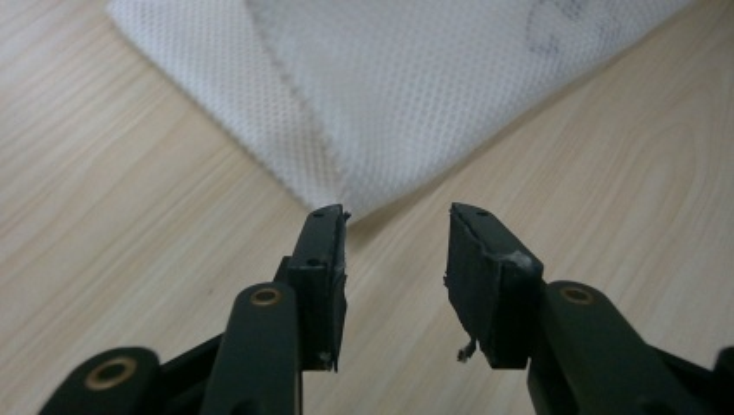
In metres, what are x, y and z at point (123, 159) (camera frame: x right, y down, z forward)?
(-0.111, -0.022, 0.170)

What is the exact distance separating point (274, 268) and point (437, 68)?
122 millimetres

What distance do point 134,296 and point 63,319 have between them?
2.6cm

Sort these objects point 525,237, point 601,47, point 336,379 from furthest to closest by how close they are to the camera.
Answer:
point 601,47 → point 525,237 → point 336,379

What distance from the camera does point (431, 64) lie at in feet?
0.602

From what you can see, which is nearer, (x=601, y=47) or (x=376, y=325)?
(x=376, y=325)

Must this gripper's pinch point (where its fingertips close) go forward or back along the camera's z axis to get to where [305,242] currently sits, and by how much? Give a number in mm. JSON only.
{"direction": "back", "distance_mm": 33}

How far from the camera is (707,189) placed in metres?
0.174

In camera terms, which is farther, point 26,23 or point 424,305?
point 26,23

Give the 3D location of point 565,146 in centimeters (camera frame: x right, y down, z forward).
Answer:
(9.5, -3.0, 18.0)

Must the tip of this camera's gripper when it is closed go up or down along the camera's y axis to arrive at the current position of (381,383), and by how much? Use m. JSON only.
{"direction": "down", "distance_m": 0.057}

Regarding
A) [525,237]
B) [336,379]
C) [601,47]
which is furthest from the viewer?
[601,47]

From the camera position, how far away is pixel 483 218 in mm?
91

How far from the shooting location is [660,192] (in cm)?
17.2

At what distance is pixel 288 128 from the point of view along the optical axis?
0.585 feet

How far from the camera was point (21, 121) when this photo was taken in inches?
6.90

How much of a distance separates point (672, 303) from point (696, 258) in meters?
0.025

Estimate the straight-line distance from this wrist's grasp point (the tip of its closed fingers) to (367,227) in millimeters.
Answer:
49

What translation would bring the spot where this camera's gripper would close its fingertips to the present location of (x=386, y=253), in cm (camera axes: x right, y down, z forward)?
(-0.1, 1.2, 4.4)

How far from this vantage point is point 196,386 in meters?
0.062

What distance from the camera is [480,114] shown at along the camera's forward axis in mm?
177

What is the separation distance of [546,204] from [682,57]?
127mm

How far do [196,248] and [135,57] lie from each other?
4.39 inches

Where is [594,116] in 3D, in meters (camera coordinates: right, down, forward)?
(0.114, -0.046, 0.187)

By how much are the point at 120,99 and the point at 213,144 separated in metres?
0.055

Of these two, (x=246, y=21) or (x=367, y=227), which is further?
(x=246, y=21)

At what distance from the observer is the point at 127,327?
0.468 ft
